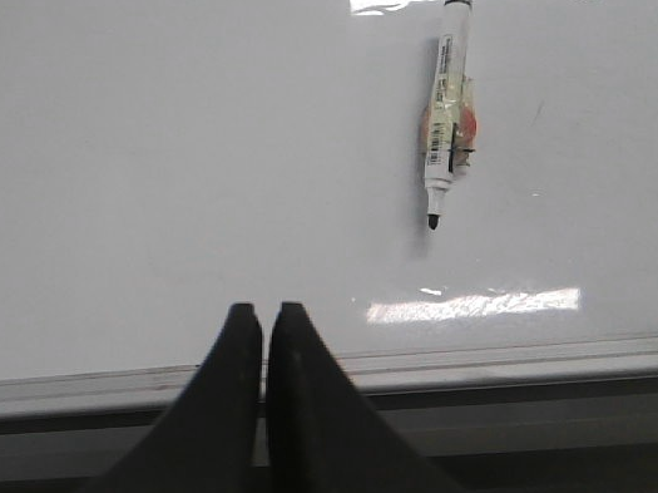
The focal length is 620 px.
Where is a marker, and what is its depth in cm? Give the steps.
Pixel: (448, 83)
Edges: (429, 108), (460, 111)
Size in pixels = √((460 − 429)² + (111 − 108)²) = 31 px
Real size ≈ 1.6 cm
Distance from the camera = focal length × real size ÷ size in pixels = 620 × 1.6 ÷ 31 = 32.0 cm
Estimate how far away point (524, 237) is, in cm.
33.5
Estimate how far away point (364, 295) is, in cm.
33.4
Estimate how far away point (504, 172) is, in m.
0.35
